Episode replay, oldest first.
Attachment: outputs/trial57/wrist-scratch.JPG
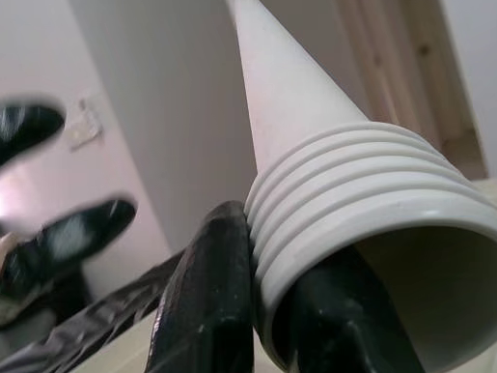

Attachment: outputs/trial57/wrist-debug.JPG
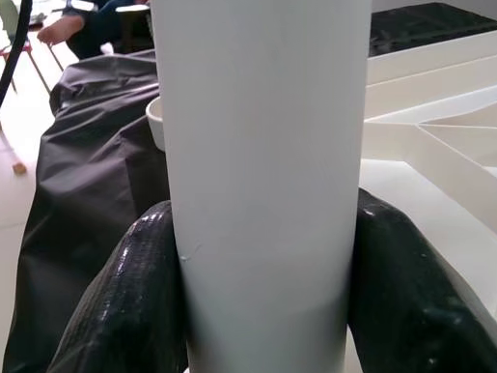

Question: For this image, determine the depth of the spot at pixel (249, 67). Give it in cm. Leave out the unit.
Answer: 5.7

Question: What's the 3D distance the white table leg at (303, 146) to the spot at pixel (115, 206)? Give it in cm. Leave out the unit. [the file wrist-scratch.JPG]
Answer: 13.2

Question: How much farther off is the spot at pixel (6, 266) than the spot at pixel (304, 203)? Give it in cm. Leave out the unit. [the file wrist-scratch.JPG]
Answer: 10.5

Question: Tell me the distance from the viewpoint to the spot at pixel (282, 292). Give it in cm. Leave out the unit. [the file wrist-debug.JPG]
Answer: 6.7

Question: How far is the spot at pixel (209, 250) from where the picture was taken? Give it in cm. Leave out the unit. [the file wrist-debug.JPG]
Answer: 6.6

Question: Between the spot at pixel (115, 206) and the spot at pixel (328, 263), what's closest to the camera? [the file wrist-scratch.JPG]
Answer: spot at pixel (328, 263)

